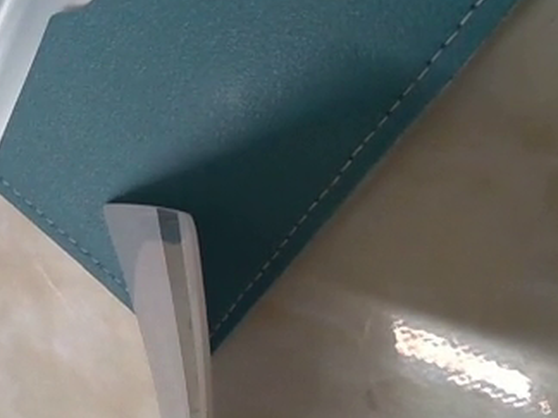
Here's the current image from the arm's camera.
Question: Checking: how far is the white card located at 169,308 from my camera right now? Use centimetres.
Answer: 11.1 centimetres.

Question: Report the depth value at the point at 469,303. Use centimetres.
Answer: 11.1 centimetres.

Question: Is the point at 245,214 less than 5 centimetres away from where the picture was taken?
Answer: No.

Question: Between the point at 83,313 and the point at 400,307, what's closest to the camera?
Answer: The point at 400,307.

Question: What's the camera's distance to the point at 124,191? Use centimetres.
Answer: 12.2 centimetres.

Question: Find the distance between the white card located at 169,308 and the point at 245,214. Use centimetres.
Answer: 2.0 centimetres.

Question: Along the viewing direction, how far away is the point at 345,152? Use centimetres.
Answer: 10.5 centimetres.

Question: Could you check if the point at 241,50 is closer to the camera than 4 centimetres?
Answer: No.

